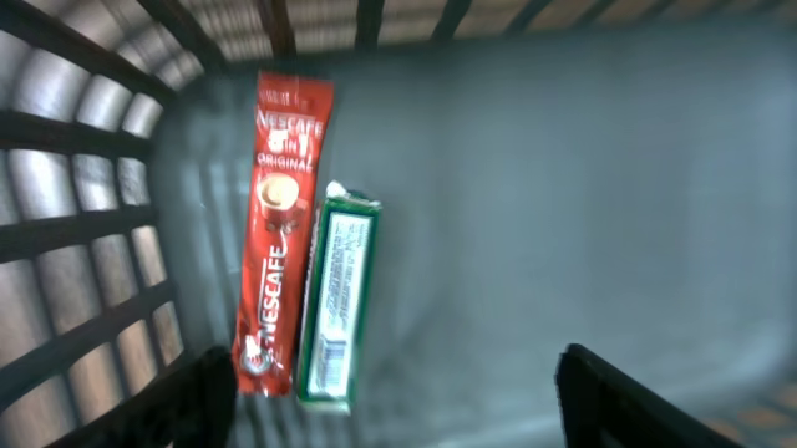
In this gripper-camera shot, is the red-orange packet at x=294, y=98 positioned within 20 centimeters of the fingertips, measured point to point?
yes
Tell me: does a rightward step of the gripper take it toward the green snack packet at x=346, y=213?
no
Ignoring horizontal offset, is the red-orange packet at x=294, y=98 down or up from the green snack packet at x=346, y=213 in the frame?
up
